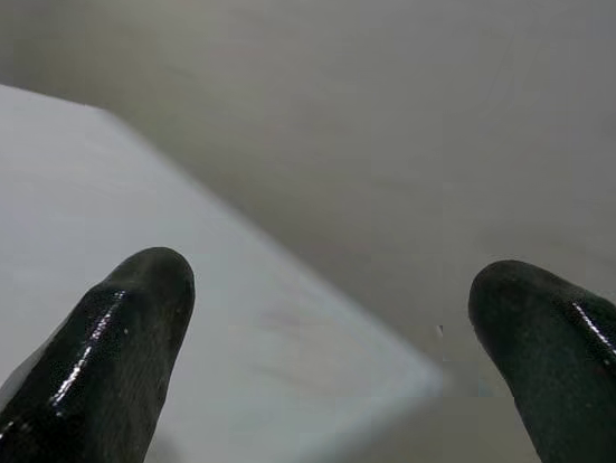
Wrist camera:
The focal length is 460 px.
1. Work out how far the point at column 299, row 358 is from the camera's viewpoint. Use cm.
Along the camera's viewing axis, the point at column 299, row 358 is 34.5 centimetres out.
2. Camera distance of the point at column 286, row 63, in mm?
The camera is separated from the point at column 286, row 63 by 867 millimetres.
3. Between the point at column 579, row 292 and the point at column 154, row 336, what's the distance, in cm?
From the point at column 579, row 292 to the point at column 154, row 336 it is 7.3 centimetres.
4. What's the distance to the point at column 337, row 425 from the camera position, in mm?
In this image, the depth of the point at column 337, row 425 is roughly 287 millimetres.
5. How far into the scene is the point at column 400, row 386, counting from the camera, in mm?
Along the camera's viewing axis, the point at column 400, row 386 is 359 millimetres out.
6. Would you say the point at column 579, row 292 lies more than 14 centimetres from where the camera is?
nope
